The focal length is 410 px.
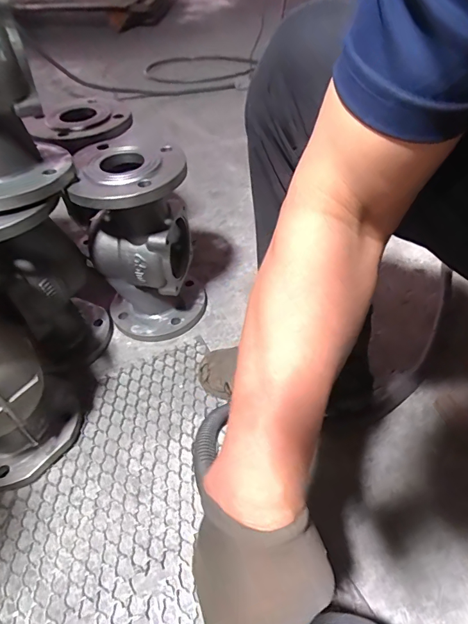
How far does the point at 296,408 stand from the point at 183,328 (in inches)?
20.00

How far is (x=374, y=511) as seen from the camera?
0.520m

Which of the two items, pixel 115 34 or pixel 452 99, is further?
pixel 115 34

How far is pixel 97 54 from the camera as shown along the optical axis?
197.9 centimetres

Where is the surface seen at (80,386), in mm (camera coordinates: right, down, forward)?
(-250, 121, 662)

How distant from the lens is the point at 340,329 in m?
0.273

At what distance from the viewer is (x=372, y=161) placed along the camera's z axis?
0.229 m

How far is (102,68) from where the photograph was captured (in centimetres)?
179.2

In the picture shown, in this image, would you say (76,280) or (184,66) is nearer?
(76,280)

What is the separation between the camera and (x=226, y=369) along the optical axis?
0.637 meters

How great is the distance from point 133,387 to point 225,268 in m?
0.348

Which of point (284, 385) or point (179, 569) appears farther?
point (179, 569)

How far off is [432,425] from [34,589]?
1.854ft

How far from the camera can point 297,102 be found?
13.40 inches

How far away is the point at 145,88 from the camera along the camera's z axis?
5.310ft

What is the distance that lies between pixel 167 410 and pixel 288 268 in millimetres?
437

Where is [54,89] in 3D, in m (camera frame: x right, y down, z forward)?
(-0.705, -0.873, 1.596)

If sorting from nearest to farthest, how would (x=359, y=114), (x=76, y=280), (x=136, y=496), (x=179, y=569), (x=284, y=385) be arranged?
(x=359, y=114) → (x=284, y=385) → (x=179, y=569) → (x=136, y=496) → (x=76, y=280)

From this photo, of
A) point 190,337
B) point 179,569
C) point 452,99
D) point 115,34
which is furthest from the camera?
point 115,34

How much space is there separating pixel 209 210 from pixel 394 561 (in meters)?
0.824

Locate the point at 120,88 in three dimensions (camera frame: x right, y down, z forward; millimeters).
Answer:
(-446, -875, 1595)

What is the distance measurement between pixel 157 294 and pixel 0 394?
318mm

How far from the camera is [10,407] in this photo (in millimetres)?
472
